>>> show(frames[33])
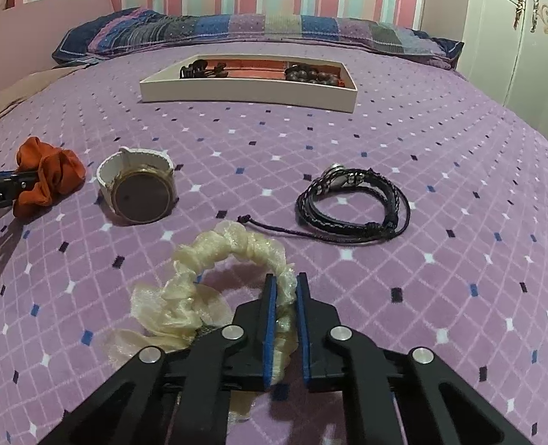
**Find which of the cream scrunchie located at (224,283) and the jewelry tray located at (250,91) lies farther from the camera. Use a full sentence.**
Of the cream scrunchie located at (224,283) and the jewelry tray located at (250,91), the one sitting further away is the jewelry tray.

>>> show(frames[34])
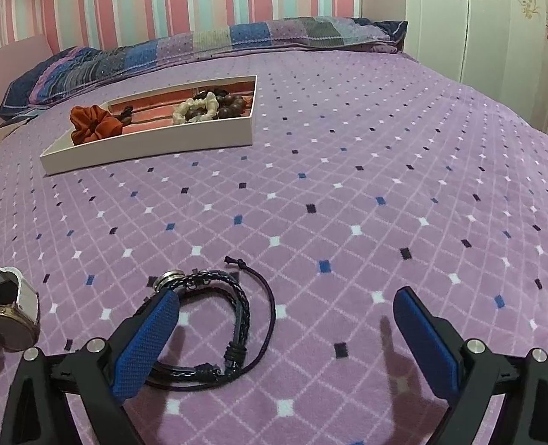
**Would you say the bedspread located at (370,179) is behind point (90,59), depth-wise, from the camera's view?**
No

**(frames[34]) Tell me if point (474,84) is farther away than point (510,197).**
Yes

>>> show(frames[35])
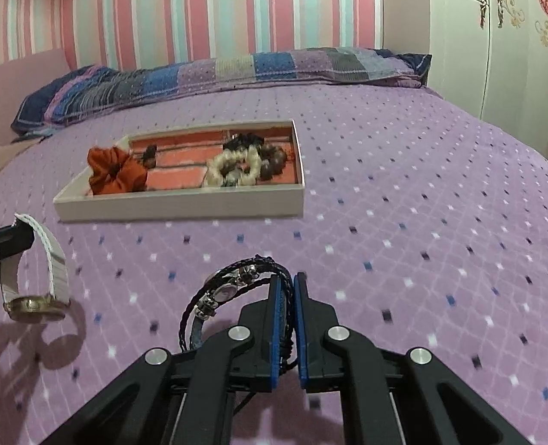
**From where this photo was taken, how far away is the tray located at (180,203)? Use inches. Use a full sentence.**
The image puts the tray located at (180,203) at a depth of 10.4 in.

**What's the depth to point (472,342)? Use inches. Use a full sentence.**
The camera sees point (472,342) at a depth of 5.0 in.

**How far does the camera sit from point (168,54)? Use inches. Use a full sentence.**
In this image, the depth of point (168,54) is roughly 55.1 in.

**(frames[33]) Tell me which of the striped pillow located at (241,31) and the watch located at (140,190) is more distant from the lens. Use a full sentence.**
In terms of distance to the camera, between the striped pillow located at (241,31) and the watch located at (140,190) the larger belongs to the striped pillow.

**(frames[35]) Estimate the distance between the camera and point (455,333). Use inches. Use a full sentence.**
The depth of point (455,333) is 5.4 in.

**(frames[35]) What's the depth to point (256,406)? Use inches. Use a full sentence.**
The distance from the camera to point (256,406) is 4.8 in.

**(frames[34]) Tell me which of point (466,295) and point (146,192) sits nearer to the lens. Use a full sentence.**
Comparing point (466,295) and point (146,192), the smaller distance from the camera belongs to point (466,295).

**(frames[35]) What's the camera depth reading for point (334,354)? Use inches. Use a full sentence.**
Point (334,354) appears at a camera distance of 2.7 in.

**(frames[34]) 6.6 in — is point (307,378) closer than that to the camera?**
Yes

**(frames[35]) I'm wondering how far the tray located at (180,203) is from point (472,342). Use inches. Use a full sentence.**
From point (472,342) to the tray located at (180,203) it is 11.3 in.

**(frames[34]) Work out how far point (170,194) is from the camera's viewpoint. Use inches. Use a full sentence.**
The range from the camera to point (170,194) is 8.9 in.

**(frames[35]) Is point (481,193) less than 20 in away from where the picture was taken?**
Yes

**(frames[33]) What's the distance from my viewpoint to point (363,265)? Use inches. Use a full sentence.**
From the lens, point (363,265) is about 5.6 in away.

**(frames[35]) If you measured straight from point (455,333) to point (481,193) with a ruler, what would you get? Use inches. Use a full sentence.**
The estimated distance from point (481,193) to point (455,333) is 9.6 in.

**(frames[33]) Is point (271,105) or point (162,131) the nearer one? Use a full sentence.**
Checking point (271,105) against point (162,131), the one with less depth is point (162,131).

